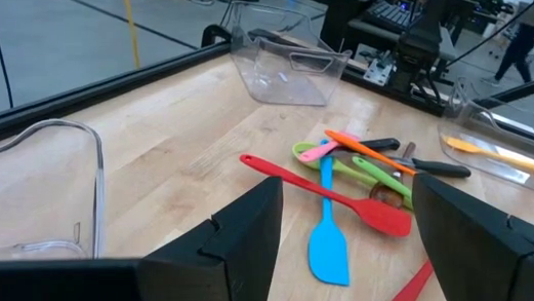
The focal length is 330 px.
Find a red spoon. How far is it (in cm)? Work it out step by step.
Pixel: (385, 218)
Edges: (245, 164), (410, 228)
Apparent size = √((410 - 245)² + (228 - 164)²) = 177 px
True size ≈ 19.8 cm
Depth = focal length · true size / apparent size = 330 · 19.8 / 177 = 36.9 cm
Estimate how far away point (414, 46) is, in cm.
68.8
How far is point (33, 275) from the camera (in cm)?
3.6
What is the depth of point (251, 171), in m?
0.40
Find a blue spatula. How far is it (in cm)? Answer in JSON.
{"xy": [328, 247], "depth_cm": 32.6}
